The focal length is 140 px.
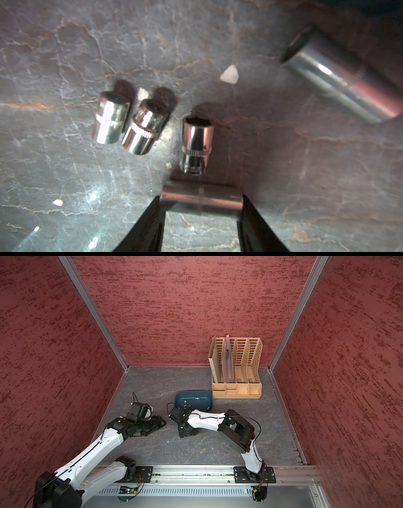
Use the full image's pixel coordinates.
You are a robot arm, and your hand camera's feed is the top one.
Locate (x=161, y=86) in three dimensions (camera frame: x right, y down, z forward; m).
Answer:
(-0.020, -0.019, 0.077)

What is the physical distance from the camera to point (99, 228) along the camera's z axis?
11.9cm

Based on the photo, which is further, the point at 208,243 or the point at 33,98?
the point at 208,243

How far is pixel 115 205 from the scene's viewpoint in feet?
0.357

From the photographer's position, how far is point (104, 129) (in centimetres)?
7.4

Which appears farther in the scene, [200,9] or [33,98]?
[33,98]

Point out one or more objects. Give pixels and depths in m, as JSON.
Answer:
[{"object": "longer deep socket", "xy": [340, 76], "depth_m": 0.054}]

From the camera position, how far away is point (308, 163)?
0.272ft

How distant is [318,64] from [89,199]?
0.160 m

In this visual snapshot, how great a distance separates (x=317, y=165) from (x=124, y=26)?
4.99 inches

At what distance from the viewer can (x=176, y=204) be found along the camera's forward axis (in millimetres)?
82

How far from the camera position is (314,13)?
0.061 metres

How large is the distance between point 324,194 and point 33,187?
0.210 m

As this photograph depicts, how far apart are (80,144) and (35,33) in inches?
2.41

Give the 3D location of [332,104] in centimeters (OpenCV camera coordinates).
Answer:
(6.8, -0.9, 7.2)

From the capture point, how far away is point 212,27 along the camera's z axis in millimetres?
66

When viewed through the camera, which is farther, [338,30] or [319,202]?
[319,202]

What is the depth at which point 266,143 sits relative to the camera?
3.21 inches
